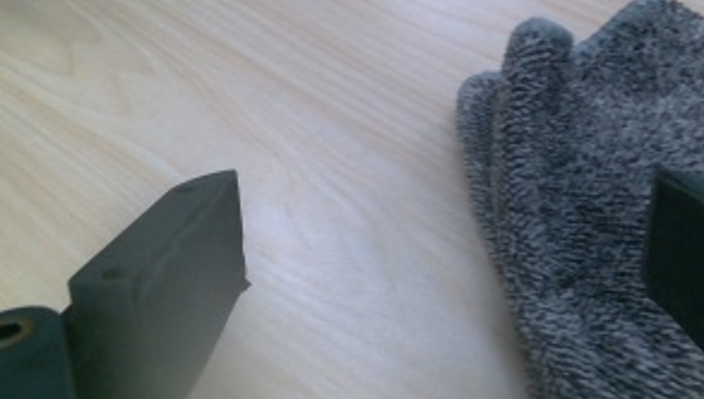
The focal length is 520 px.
The spot at (700, 280) from the spot at (419, 123), distance (centimetres)? 14.0
Farther one, the spot at (30, 272) or the spot at (325, 380)? spot at (30, 272)
ok so the spot at (700, 280) and the knit at (621, 157), which one is further away from the camera in this shot knit at (621, 157)
Can you tell how far the spot at (419, 123) is from the camera (centimetres)? 20.8
